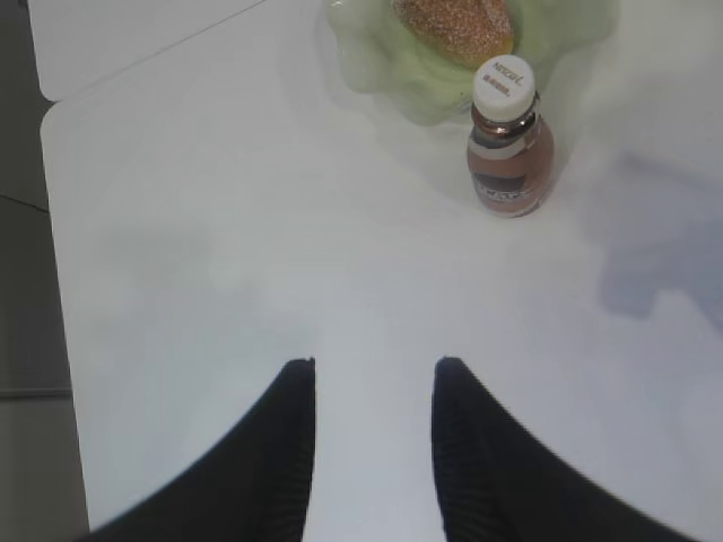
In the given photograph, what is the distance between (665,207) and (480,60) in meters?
0.18

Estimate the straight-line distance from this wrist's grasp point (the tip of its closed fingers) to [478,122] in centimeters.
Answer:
23.3

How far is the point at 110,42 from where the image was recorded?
615 millimetres

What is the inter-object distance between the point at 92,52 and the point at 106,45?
0.78 inches

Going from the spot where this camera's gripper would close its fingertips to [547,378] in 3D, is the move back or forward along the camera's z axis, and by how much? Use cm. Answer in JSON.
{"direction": "forward", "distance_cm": 28.3}

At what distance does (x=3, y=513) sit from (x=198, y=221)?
0.56 m

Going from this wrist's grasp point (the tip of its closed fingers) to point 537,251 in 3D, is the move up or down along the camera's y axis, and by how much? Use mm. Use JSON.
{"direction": "up", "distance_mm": 33}

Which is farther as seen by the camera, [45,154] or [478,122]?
[45,154]

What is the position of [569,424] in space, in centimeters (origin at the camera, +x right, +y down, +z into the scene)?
(14.6, 12.0, 39.3)

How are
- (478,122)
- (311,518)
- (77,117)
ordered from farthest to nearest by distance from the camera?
(77,117)
(311,518)
(478,122)

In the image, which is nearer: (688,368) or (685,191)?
(688,368)

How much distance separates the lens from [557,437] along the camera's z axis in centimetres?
39.4

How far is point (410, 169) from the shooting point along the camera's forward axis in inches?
18.63

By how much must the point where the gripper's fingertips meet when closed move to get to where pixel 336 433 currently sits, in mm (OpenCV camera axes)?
(-23, 111, 321)

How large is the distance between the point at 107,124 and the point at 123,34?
0.11 meters

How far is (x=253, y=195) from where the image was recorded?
515 mm

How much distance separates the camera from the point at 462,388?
102 millimetres

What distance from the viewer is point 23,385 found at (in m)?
0.88

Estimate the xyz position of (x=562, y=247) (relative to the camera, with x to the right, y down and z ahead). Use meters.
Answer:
(0.151, -0.004, 0.422)

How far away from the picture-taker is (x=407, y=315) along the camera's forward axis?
17.53 inches

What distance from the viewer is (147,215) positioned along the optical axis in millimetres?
547

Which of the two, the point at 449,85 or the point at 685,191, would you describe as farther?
the point at 449,85

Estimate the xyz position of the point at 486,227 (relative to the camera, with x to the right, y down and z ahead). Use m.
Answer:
(0.099, -0.020, 0.442)

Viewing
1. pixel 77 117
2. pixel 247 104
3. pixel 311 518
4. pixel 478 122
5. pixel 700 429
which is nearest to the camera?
pixel 478 122

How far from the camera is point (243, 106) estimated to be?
54.1 centimetres

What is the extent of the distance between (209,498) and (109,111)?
0.61 meters

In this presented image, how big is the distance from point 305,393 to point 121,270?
0.49 meters
